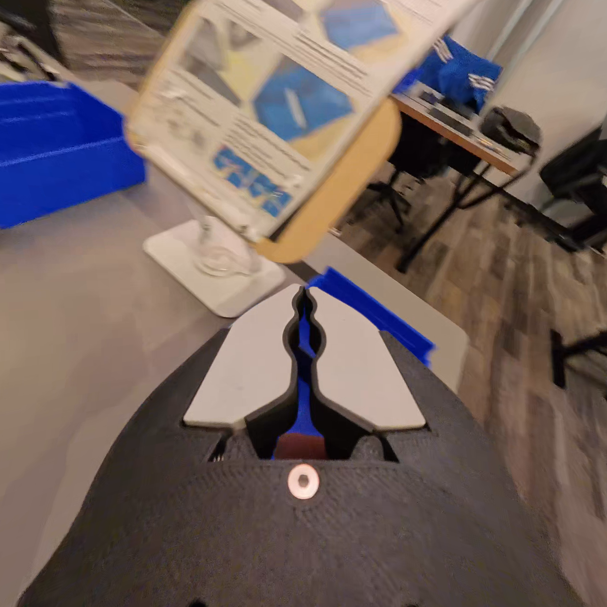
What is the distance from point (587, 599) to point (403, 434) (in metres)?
1.911

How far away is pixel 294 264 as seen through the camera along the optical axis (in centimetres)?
55.5

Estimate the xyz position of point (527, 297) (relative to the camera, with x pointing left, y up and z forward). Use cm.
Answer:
(-198.9, 4.9, 225.9)

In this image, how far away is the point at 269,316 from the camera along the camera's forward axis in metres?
0.102

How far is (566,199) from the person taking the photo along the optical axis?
3.178 metres

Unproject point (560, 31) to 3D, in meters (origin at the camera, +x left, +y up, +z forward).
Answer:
(-2.635, 2.787, 2.609)

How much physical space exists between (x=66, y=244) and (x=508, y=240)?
3.642 meters

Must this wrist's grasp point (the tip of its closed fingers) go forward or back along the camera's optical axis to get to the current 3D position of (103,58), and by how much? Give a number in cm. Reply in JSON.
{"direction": "forward", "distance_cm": 225.0}

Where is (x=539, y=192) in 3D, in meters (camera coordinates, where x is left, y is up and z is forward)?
(-3.093, 1.455, 3.333)

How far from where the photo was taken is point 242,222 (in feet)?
1.025

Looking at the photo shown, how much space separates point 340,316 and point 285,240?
235mm

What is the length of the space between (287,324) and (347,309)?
2.7 cm

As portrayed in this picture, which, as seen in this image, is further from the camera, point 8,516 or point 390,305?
point 390,305

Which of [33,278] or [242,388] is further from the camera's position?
[33,278]

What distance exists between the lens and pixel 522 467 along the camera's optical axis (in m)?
1.296

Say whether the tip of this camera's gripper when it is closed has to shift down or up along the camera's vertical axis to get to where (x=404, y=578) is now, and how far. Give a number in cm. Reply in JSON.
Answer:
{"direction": "down", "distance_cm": 5.0}

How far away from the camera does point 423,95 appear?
1.492m

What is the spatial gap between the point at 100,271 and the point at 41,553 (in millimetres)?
346

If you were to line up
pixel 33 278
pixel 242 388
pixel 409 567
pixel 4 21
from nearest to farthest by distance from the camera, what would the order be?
pixel 409 567 < pixel 242 388 < pixel 33 278 < pixel 4 21

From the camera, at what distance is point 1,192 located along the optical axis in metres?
0.373

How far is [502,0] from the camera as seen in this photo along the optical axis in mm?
2642

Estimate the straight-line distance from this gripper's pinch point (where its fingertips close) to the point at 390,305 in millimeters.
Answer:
465

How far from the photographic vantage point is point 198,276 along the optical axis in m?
0.460

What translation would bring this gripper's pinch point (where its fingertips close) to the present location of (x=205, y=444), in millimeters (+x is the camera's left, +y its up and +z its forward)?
(24, -41, -85)

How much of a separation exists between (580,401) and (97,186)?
2699 millimetres

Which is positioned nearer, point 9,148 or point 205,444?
point 205,444

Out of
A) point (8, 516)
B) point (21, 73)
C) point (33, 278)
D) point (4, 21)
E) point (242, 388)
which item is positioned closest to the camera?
point (242, 388)
